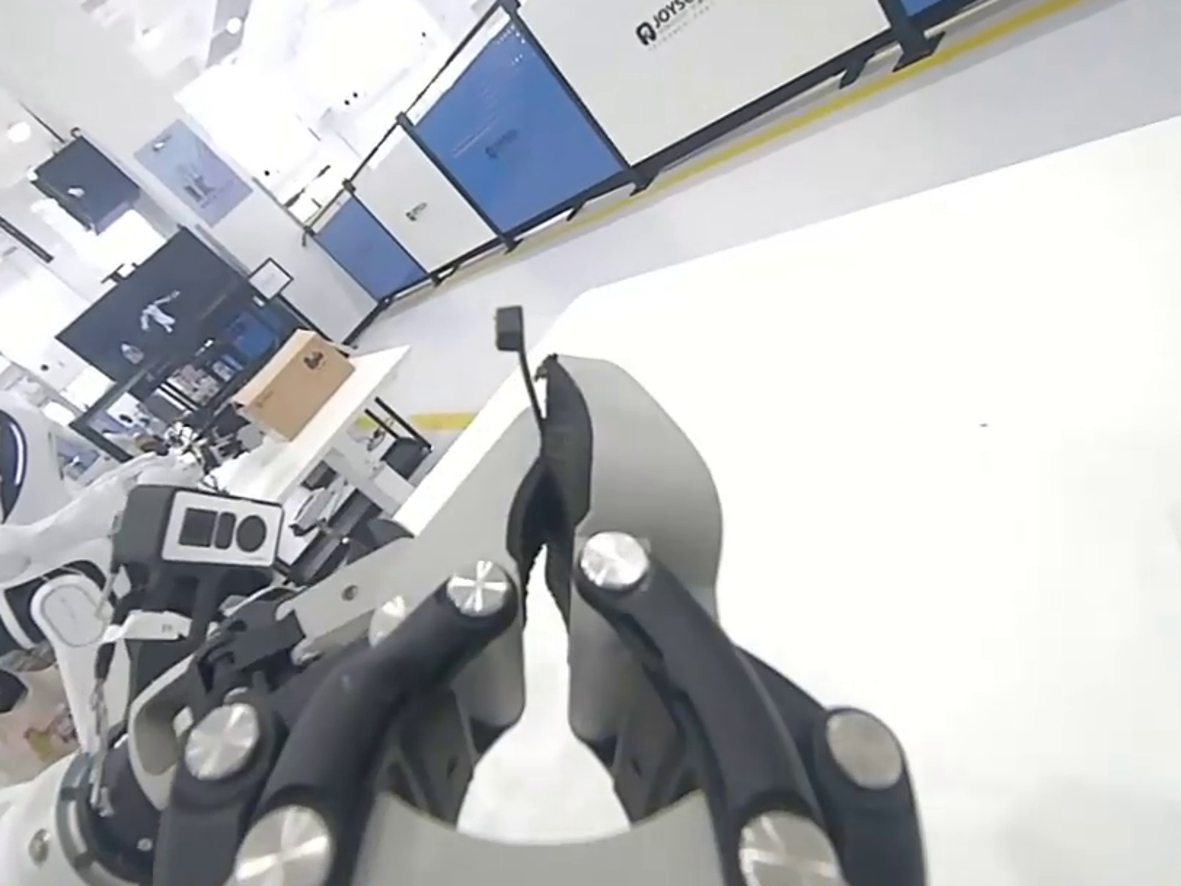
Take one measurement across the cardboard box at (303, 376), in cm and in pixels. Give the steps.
Actual size: about 27.7 cm
Endpoints: (257, 423), (336, 344)
Size in the image = sqrt((336 - 257)^2 + (423 - 344)^2) = 112 px
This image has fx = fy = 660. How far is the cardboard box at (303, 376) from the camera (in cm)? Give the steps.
Depth = focal length * actual size / size in the image = 660 * 27.7 / 112 = 163.2 cm
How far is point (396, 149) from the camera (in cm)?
357.7
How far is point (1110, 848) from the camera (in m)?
0.19
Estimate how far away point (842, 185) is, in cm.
179.4
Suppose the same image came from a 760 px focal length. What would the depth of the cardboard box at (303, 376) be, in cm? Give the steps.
Depth = focal length * actual size / size in the image = 760 * 27.7 / 112 = 188.0 cm
